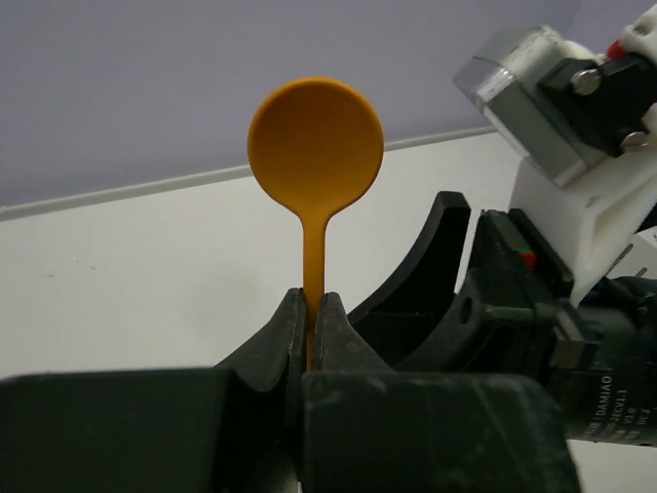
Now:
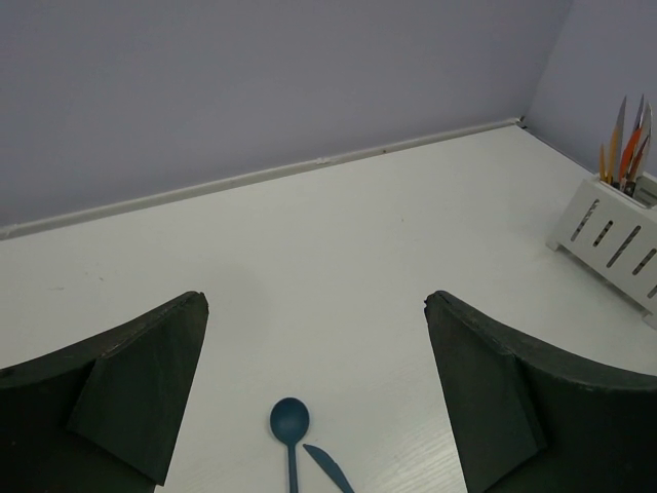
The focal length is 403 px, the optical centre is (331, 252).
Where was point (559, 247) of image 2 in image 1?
hidden
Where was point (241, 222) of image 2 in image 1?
[238, 216]
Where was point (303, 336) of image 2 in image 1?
hidden
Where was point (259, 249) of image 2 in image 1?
[255, 244]
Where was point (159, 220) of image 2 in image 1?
[154, 209]
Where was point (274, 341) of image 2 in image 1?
hidden
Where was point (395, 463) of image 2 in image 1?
hidden
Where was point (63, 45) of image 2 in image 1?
[61, 25]
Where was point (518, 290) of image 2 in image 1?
hidden
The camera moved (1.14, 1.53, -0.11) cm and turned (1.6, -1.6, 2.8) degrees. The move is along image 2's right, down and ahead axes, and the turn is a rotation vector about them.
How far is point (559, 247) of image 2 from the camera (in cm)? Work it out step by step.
Same point in image 1: hidden, so can't triangulate
Estimated depth ≈ 65.0 cm
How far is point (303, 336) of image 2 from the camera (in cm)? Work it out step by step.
Same point in image 1: hidden, so can't triangulate
Estimated depth ≈ 50.4 cm
